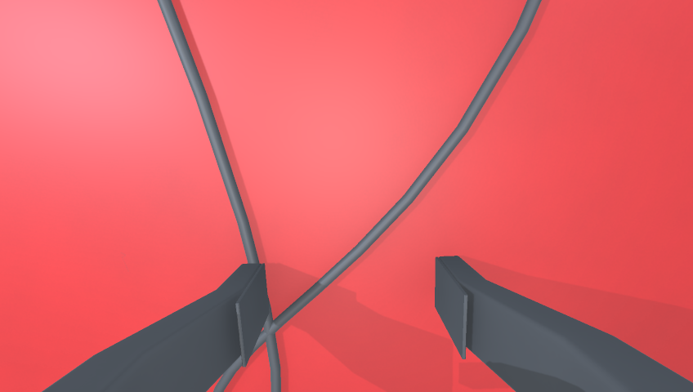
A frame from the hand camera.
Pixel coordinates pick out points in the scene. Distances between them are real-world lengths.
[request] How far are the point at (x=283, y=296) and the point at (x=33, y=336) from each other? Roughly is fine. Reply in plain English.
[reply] The estimated distance from the point at (x=33, y=336) to the point at (x=283, y=296) is 123 mm.
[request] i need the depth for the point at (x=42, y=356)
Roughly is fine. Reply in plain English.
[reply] The point at (x=42, y=356) sits 155 mm from the camera.
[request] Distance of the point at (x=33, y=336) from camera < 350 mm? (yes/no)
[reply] Yes.
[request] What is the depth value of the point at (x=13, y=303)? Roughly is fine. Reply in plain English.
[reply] The estimated depth of the point at (x=13, y=303) from the camera is 150 mm.
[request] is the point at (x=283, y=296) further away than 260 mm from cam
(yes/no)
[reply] No.
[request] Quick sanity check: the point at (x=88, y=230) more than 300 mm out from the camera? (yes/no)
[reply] No.
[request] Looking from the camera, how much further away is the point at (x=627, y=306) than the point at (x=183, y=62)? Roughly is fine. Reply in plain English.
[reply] Subtracting the depth of the point at (x=183, y=62) from that of the point at (x=627, y=306) gives 23 mm.
